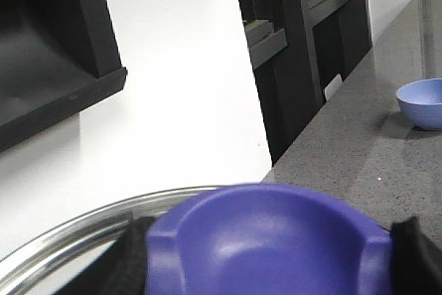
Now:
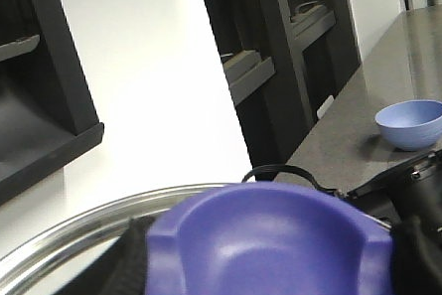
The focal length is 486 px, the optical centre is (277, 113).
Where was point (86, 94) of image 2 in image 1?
[111, 36]
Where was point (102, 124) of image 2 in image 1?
[125, 69]
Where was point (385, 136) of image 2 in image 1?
[406, 113]
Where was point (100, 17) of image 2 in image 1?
out of view
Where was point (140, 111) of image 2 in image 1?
[159, 64]
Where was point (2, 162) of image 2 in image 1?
[18, 98]
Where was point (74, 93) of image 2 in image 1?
[98, 32]
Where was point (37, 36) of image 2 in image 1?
out of view
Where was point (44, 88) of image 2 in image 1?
[65, 24]
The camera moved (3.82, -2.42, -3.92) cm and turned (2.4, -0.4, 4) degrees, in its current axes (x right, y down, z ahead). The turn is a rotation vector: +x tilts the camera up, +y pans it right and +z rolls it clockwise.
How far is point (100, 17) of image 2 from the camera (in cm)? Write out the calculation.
In image 1: out of view, so can't triangulate
Estimated depth ≈ 62.4 cm
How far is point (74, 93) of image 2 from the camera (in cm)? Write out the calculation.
In image 1: (98, 32)
Lens distortion: small
With the camera's turn undone = (98, 32) rotated by (-2.4, 0.4, -4) degrees = (98, 65)
Disparity in y = 65 - 93 = -28 px
Pixels from centre = 65 - 113 = -48 px
Depth = (focal length · move down - pixels from centre · move ahead) / disparity = (486 · (-2.42) - (-48) · (-3.92)) / (-28) = (-1176.12 - 188.16) / (-28) = -1364.28 / (-28) = 48.7 cm
